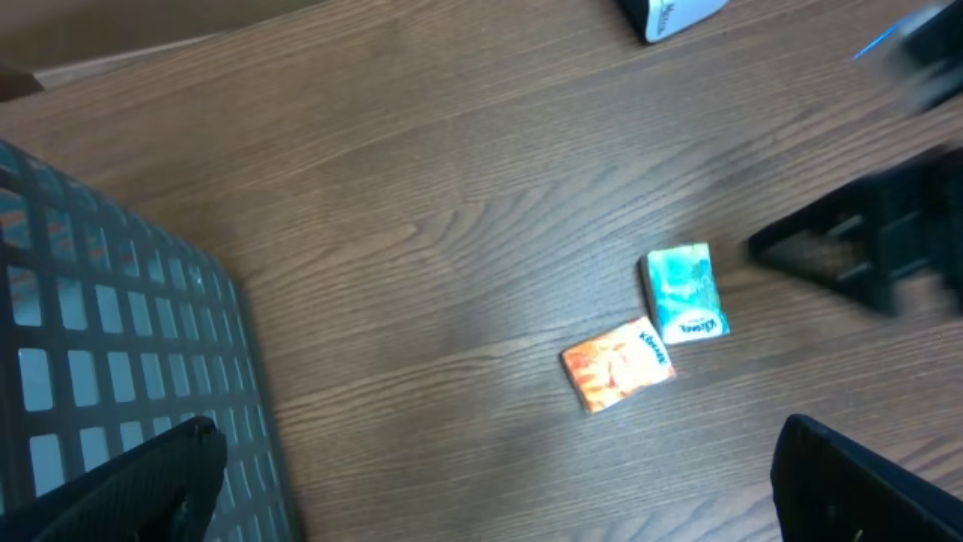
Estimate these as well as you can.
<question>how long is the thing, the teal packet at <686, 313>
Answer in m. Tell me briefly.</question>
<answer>0.074 metres.</answer>
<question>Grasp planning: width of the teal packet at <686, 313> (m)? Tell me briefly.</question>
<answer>About 0.051 metres, judging by the image.</answer>
